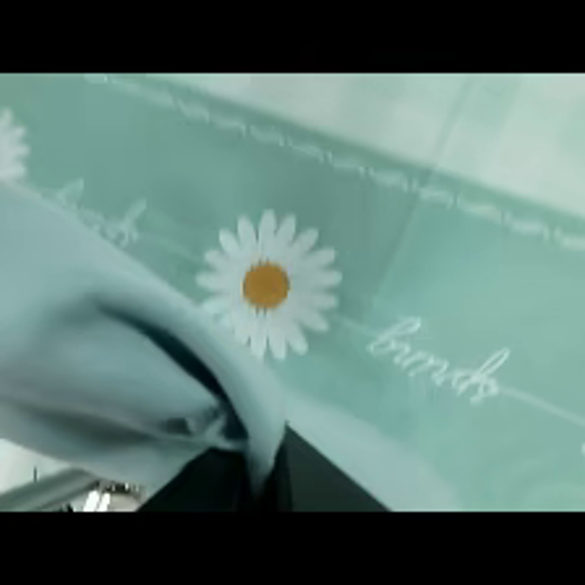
The spot at pixel 364,90 appears at a camera distance of 45.3 centimetres.
From the viewpoint of this photo, the spot at pixel 330,205 is 46.4 centimetres away.
The spot at pixel 90,191 lies at roughly 52.0 centimetres from the camera.
Looking at the spot at pixel 40,150 and the spot at pixel 526,299, the one further back is the spot at pixel 40,150.
In camera coordinates, the spot at pixel 299,228 has a depth of 47.0 centimetres.
